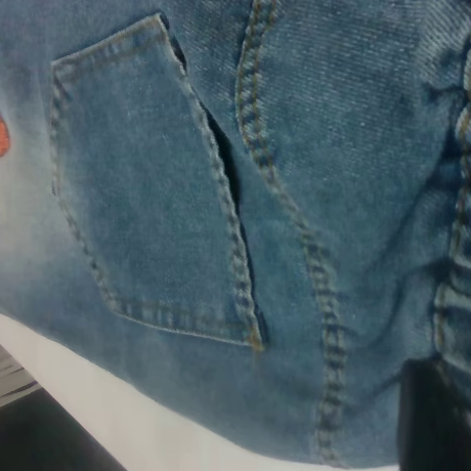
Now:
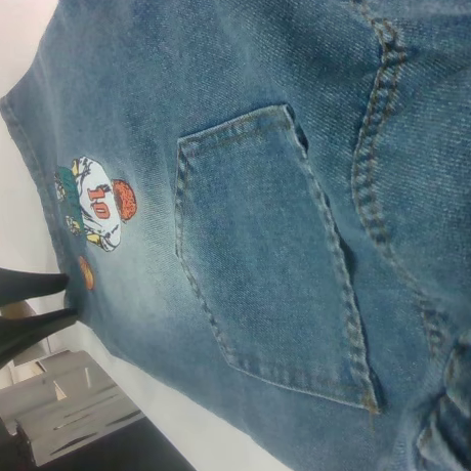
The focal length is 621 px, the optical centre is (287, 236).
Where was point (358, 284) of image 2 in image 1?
[245, 214]
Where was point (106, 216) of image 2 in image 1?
out of view
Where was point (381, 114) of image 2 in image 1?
[264, 23]
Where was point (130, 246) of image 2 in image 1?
[4, 186]
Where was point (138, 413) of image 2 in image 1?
[19, 370]
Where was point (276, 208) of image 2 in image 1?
[159, 136]
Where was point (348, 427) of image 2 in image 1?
[233, 366]
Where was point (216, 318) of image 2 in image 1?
[97, 262]
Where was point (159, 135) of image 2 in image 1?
[31, 59]
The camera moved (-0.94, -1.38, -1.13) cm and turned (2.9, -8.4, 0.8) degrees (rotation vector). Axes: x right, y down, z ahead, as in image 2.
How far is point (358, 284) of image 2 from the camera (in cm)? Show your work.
In image 1: (245, 214)
Lens distortion: small
Corrected for the turn = (245, 214) rotated by (-2.9, 8.4, -0.8) degrees = (336, 245)
Parallax in y = 245 − 284 = -39 px
Pixels from centre = 245 − 236 = 9 px
Depth = (focal length × move down − pixels from centre × move ahead) ÷ parallax = (621 × (-1.38) − 9 × (-1.13)) ÷ (-39) = (-856.98 − (-10.17)) ÷ (-39) = -846.81 ÷ (-39) = 21.7 cm
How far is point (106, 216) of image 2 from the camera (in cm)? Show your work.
In image 1: out of view, so can't triangulate
Depth by eye ≈ 40.4 cm
